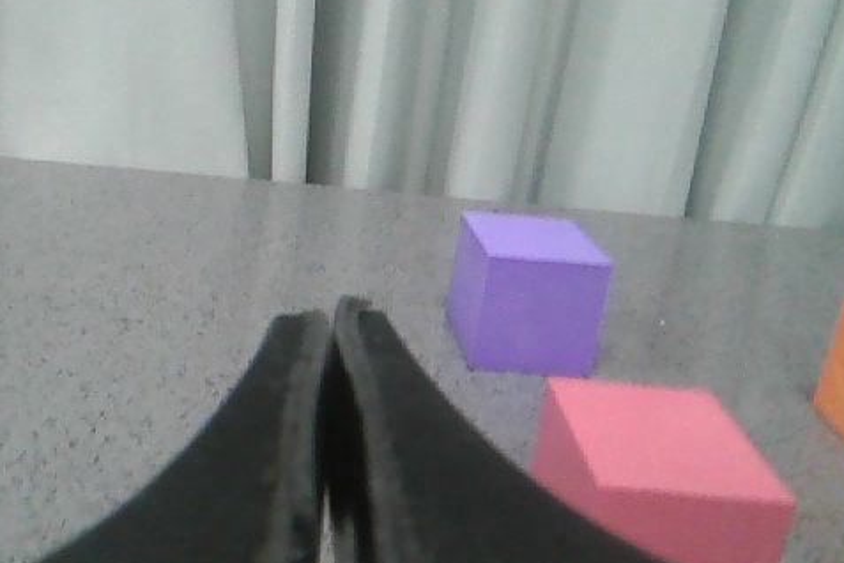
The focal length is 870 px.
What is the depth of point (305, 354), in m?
0.099
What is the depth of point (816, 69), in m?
0.677
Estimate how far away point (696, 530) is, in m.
0.255
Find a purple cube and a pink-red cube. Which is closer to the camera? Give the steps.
Purple cube: pixel (528, 294), depth ~ 41.6 cm
Pink-red cube: pixel (662, 482), depth ~ 25.5 cm
Compare the depths: 25.5 < 41.6
Closer: pink-red cube
